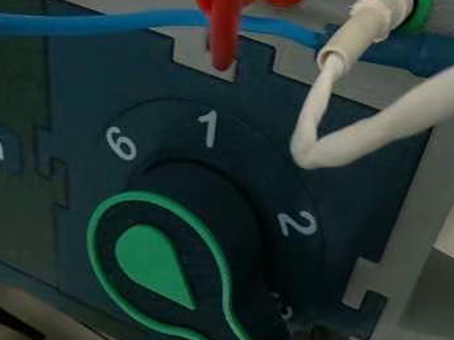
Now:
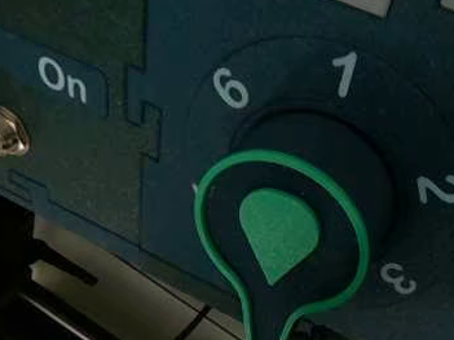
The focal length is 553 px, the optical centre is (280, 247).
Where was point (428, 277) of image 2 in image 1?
[301, 302]
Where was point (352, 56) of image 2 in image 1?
[213, 113]
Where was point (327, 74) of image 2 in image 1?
[196, 129]
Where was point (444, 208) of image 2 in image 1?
[302, 240]
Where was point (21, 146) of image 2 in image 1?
out of view
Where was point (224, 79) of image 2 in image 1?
[115, 136]
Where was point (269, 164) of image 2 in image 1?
[141, 203]
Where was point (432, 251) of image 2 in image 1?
[301, 279]
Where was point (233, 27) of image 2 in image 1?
[118, 92]
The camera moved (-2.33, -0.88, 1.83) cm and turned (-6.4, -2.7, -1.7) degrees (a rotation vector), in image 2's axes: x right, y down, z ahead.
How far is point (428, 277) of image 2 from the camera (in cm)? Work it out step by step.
Same point in image 1: (301, 302)
Lens distortion: small
With the camera's turn undone = (301, 302) rotated by (6.4, 2.7, 1.7) degrees = (326, 241)
Parallax in x = 326 - 428 = -102 px
Pixels from centre = 326 - 280 = 46 px
Depth = (focal length * move right - pixels from centre * move ahead) / parallax = (553 * (-2.33) - 46 * 1.83) / (-102) = (-1288.49 - 84.18) / (-102) = -1372.67 / (-102) = 13.5 cm
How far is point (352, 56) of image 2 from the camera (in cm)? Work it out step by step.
Same point in image 1: (213, 113)
Lens distortion: small
With the camera's turn undone = (213, 113) rotated by (6.4, 2.7, 1.7) degrees = (243, 45)
Parallax in x = 243 - 352 = -109 px
Pixels from centre = 243 - 280 = -37 px
Depth = (focal length * move right - pixels from centre * move ahead) / parallax = (553 * (-2.33) - (-37) * 1.83) / (-109) = (-1288.49 - (-67.71)) / (-109) = -1220.78 / (-109) = 11.2 cm
